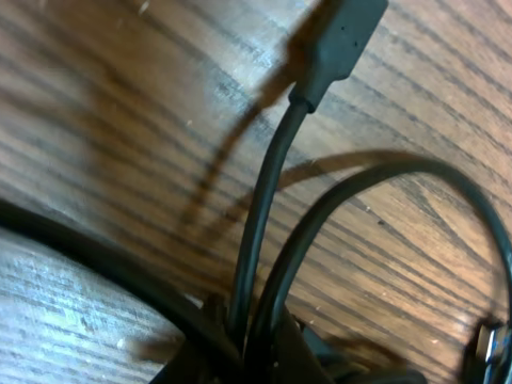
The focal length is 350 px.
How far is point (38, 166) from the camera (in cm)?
7.9
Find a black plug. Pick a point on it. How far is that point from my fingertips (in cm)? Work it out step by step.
Where the fingertips would meet: pixel (250, 315), depth ~ 9.5 cm
Black plug: pixel (330, 64), depth ~ 8.2 cm
Ahead = object depth - fingertip depth = 8.2 - 9.5 = -1.3 cm
Right of the fingertips ~ 1.9 cm
Down from the fingertips ~ -6.4 cm
Total distance = sqrt(ahead**2 + right**2 + down**2) = sqrt((-1.3)**2 + 1.9**2 + (-6.4)**2) = 6.8 cm
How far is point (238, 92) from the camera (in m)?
0.084
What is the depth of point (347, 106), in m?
0.092
